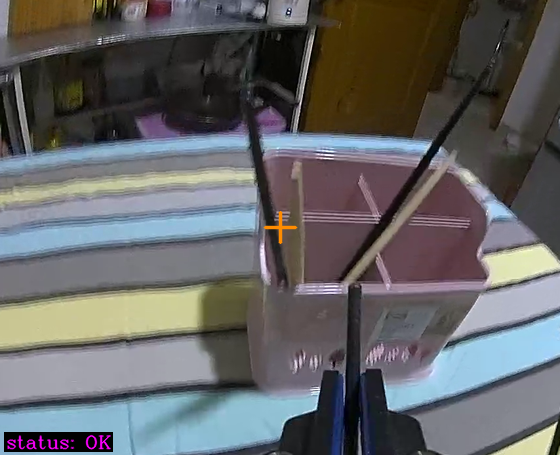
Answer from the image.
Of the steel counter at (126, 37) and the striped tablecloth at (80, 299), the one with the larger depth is the steel counter.
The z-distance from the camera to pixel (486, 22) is 3.1 m.
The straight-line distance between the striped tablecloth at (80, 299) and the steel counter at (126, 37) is 1.0 m.
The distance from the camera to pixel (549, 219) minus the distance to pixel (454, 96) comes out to -2.2 m.
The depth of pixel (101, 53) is 1.3 m.
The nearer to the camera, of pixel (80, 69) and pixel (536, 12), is pixel (80, 69).
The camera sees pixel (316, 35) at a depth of 1.5 m.
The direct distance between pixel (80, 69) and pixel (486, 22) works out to 3.5 m.
